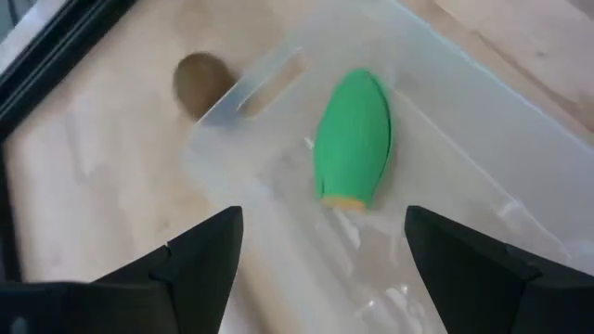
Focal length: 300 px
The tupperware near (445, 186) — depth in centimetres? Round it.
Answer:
In this image, the depth of the tupperware near (445, 186) is roughly 19 centimeters.
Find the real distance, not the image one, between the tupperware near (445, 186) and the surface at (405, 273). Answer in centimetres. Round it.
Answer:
A string stretched from the tupperware near (445, 186) to the surface at (405, 273) would measure 6 centimeters.
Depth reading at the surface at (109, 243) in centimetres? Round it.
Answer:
The estimated depth of the surface at (109, 243) from the camera is 29 centimeters.
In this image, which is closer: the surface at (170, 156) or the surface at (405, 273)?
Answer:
Measured from the camera, the closer of the surface at (170, 156) and the surface at (405, 273) is the surface at (405, 273).
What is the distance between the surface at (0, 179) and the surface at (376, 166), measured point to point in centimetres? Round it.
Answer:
Measured point to point, the surface at (0, 179) and the surface at (376, 166) are 47 centimeters apart.
